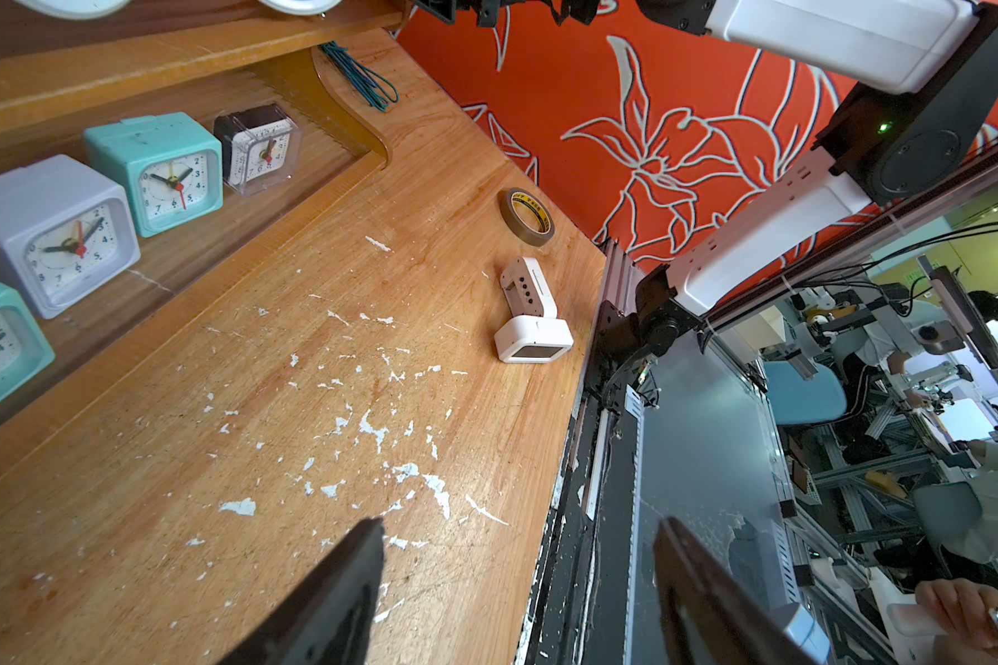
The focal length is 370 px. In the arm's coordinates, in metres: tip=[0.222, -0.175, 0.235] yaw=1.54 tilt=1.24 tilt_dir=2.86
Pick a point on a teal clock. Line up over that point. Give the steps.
Teal clock: pixel (158, 154)
Where the gripper would land: (308, 603)
Gap right in the image ≈ -0.171 m
Gap up in the image ≈ 0.199 m
Image right, in the arm's axes = (cos(yaw), sin(yaw)) = (cos(1.54), sin(1.54)) = (0.031, 1.000)
Image up, in the arm's axes = (-sin(yaw), cos(yaw)) = (-1.000, 0.031)
Move = gap right × image right + gap up × image up = -0.171 × (0.031, 1.000) + 0.199 × (-1.000, 0.031) = (-0.204, -0.165) m
Target = tip + move = (0.222, -0.175) + (-0.204, -0.165) = (0.018, -0.340) m
Distance to move = √((-0.204)² + (-0.165)²) = 0.262 m
Lined up before the move (within 0.02 m)? 0.262 ≥ 0.02, so no
